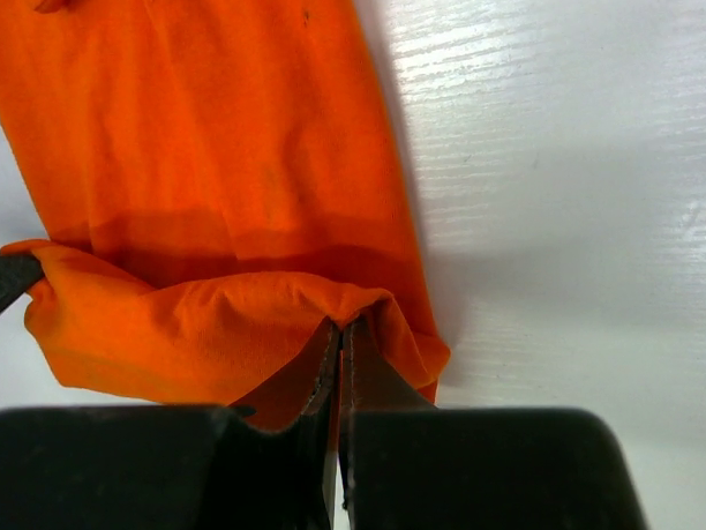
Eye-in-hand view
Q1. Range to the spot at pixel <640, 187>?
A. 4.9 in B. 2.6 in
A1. A

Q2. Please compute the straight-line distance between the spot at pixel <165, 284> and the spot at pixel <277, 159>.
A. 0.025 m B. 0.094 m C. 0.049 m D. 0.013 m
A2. B

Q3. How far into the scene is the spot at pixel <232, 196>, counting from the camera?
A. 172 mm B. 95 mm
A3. A

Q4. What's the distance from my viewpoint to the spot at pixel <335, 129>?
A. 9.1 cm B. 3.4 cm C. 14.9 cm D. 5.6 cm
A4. C

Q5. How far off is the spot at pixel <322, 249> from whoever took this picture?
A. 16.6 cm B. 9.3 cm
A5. A

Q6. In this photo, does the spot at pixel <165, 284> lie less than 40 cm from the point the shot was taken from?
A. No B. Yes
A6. B

